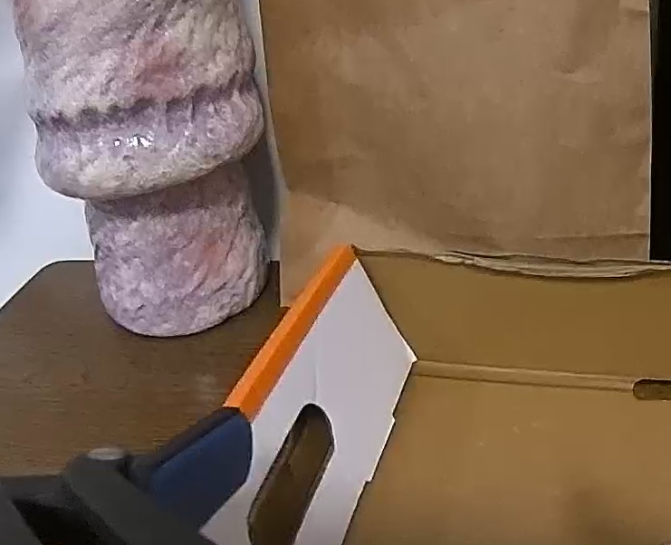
Between the surface at (x=378, y=176) and the surface at (x=119, y=31), the distance is 15.4 cm.
Between the surface at (x=520, y=125) and the surface at (x=230, y=221), the distance is 16.9 cm.
Between the surface at (x=611, y=242) and the surface at (x=657, y=15), the distance is 12.1 cm.
The surface at (x=657, y=15) appears at a camera distance of 29.8 cm.
Seen from the camera, the surface at (x=611, y=242) lies at a depth of 31.9 cm.
Comparing the surface at (x=230, y=221) with the surface at (x=520, y=125), the object at greater depth is the surface at (x=230, y=221).
In this image, the depth of the surface at (x=119, y=31) is roughly 29.0 cm.
